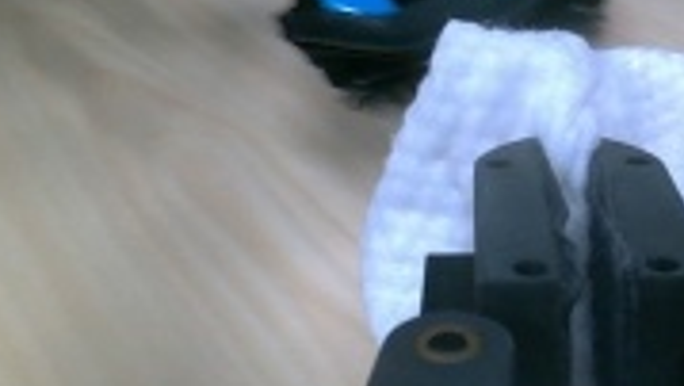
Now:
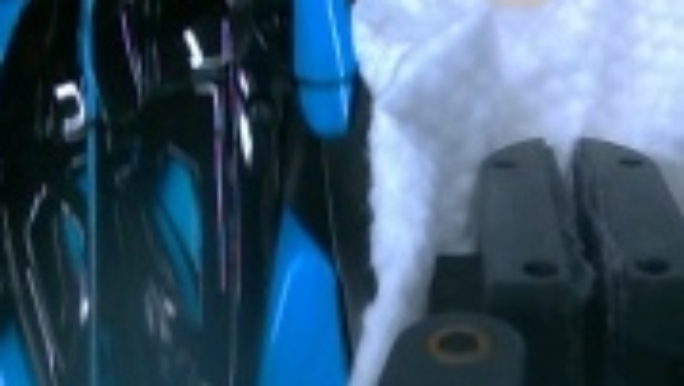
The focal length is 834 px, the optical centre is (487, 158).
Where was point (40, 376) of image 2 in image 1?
out of view
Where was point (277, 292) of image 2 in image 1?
out of view
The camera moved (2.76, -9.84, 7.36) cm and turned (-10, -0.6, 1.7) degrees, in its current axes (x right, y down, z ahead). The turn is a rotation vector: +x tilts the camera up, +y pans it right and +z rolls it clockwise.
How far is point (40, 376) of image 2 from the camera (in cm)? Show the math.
Match in image 1: out of view, so can't triangulate
Depth: about 9.6 cm
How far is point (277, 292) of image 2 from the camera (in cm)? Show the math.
Match in image 1: out of view, so can't triangulate
Depth: about 9.3 cm
